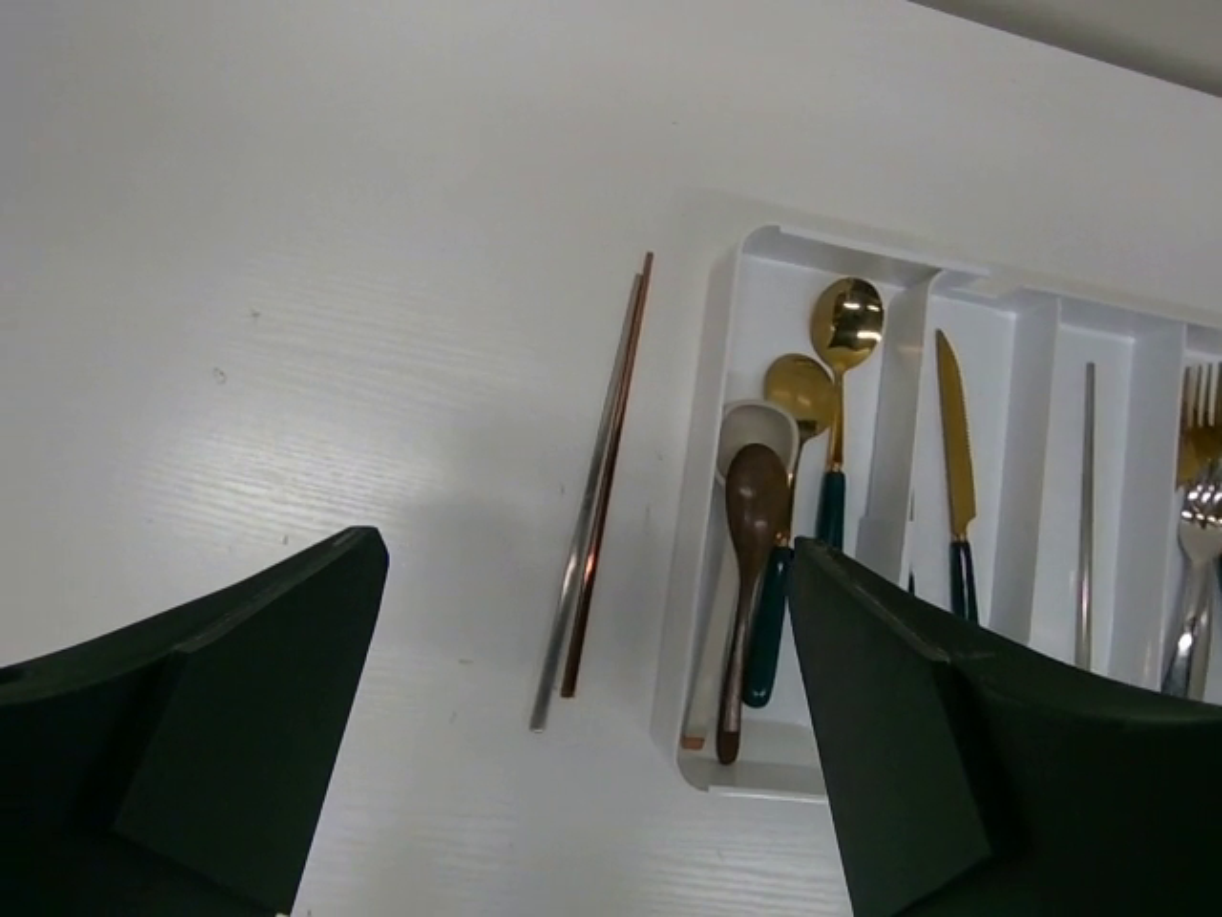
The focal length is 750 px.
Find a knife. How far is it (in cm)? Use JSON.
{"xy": [961, 486], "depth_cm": 40.5}
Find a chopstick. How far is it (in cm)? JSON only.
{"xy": [592, 520], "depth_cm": 37.5}
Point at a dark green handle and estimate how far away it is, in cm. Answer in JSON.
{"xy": [770, 616], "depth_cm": 37.7}
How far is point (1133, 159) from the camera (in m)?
0.445
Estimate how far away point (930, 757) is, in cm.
8.3
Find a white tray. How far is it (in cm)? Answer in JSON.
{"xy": [1024, 342], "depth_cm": 41.7}
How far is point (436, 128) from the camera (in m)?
0.370
